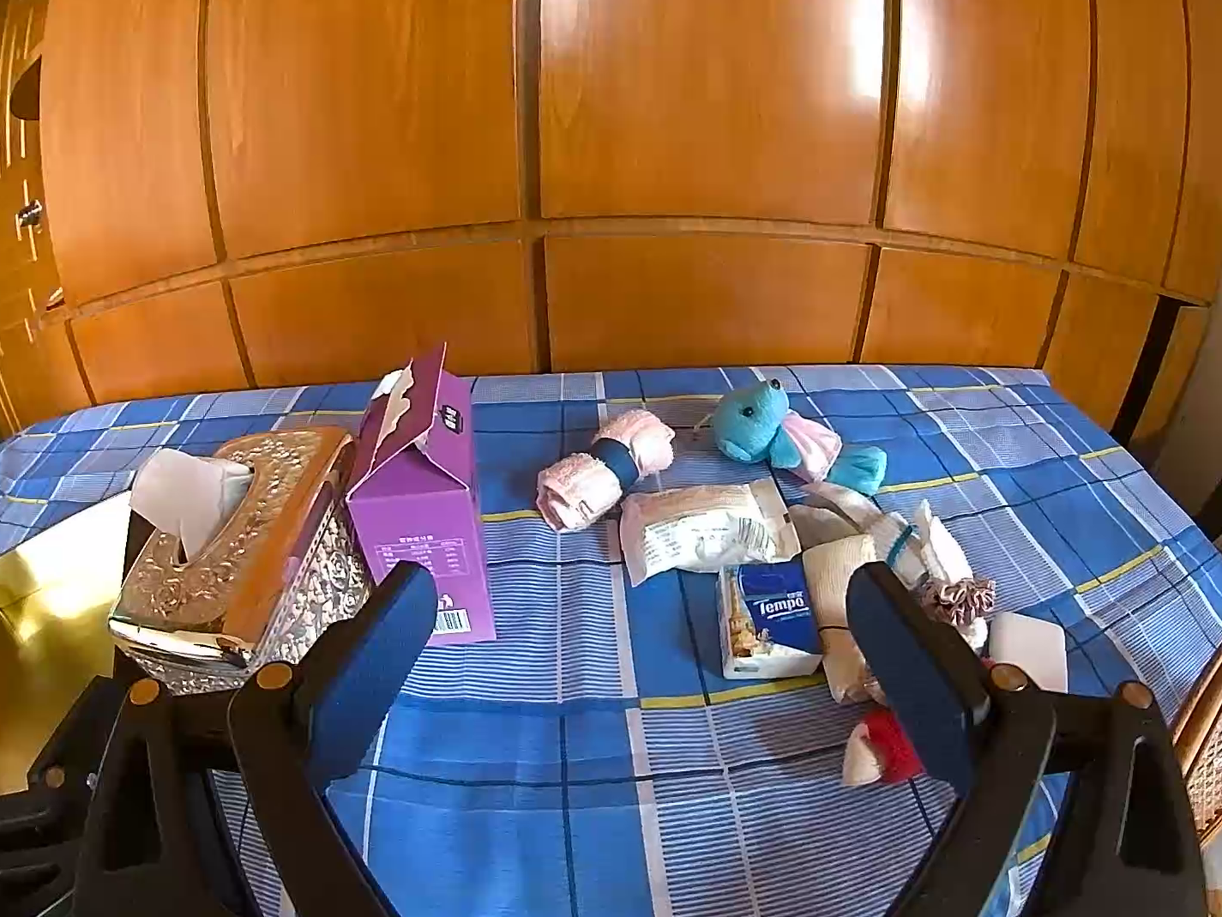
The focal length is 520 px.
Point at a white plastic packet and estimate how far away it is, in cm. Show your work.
Position in the image: (697, 526)
Edges: (621, 542), (787, 514)
Size in the image = √((787 - 621)² + (542 - 514)²) = 168 px
Real size ≈ 11.8 cm
Depth = focal length × real size / size in the image = 520 × 11.8 / 168 = 36.5 cm
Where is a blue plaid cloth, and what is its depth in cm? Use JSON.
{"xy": [574, 770], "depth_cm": 22.1}
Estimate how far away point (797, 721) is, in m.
0.245
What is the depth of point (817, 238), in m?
0.535
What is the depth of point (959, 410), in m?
0.493
